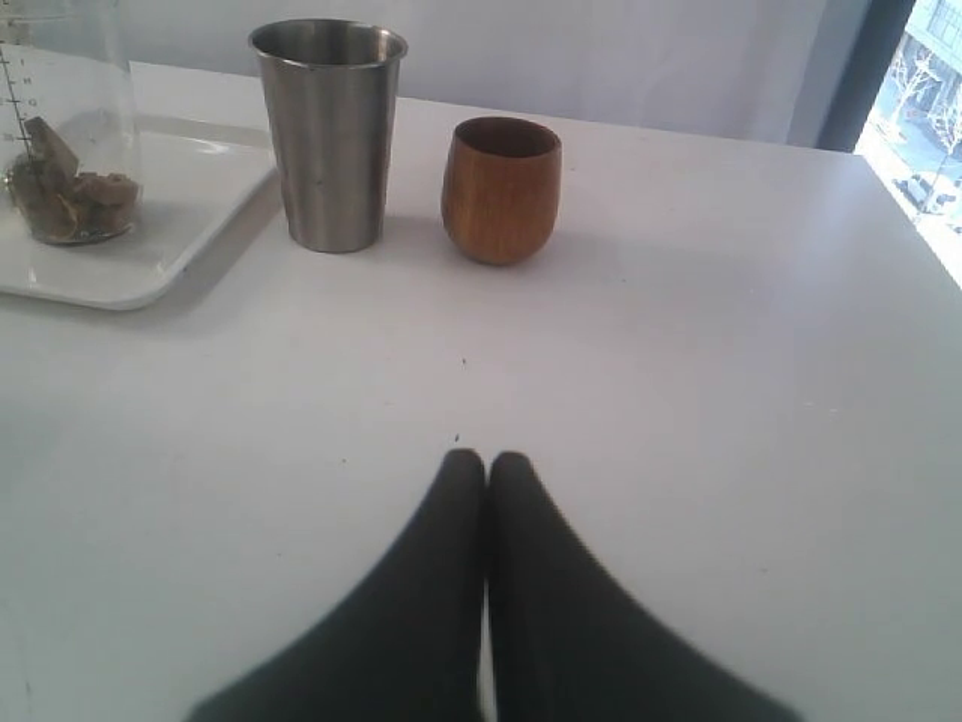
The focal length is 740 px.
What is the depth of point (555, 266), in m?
0.501
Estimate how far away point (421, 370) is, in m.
0.399
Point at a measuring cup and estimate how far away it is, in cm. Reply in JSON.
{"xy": [68, 131], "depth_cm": 42.5}
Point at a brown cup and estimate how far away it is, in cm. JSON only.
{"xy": [502, 176], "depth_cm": 44.3}
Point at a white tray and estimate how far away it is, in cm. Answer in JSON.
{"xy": [205, 169], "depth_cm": 56.9}
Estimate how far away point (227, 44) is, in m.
0.761
